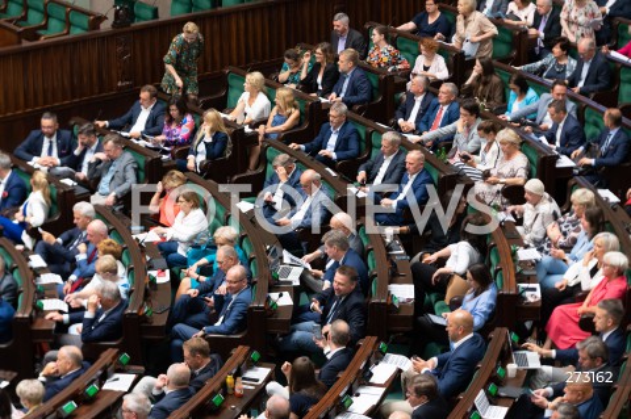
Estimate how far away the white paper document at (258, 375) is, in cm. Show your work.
Edge pixels: (243, 373), (268, 376)
True size: about 12.6 cm
Size in the image = sqrt((268 - 243)^2 + (376 - 373)^2) = 25 px
Focal length: about 2650 px
Depth = focal length * true size / size in the image = 2650 * 12.6 / 25 = 1335.6 cm
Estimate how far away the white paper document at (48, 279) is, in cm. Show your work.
Edge pixels: (36, 279), (62, 278)
True size: about 15.8 cm
Size in the image = sqrt((62 - 36)^2 + (279 - 278)^2) = 26 px
Depth = focal length * true size / size in the image = 2650 * 15.8 / 26 = 1610.4 cm
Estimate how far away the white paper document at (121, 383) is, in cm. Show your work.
Edge pixels: (102, 389), (136, 375)
True size: about 19.2 cm
Size in the image = sqrt((136 - 102)^2 + (389 - 375)^2) = 37 px
Depth = focal length * true size / size in the image = 2650 * 19.2 / 37 = 1375.1 cm
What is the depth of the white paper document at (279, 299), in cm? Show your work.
Edge pixels: (270, 299), (291, 297)
True size: about 11.8 cm
Size in the image = sqrt((291 - 270)^2 + (299 - 297)^2) = 21 px
Depth = focal length * true size / size in the image = 2650 * 11.8 / 21 = 1489.0 cm
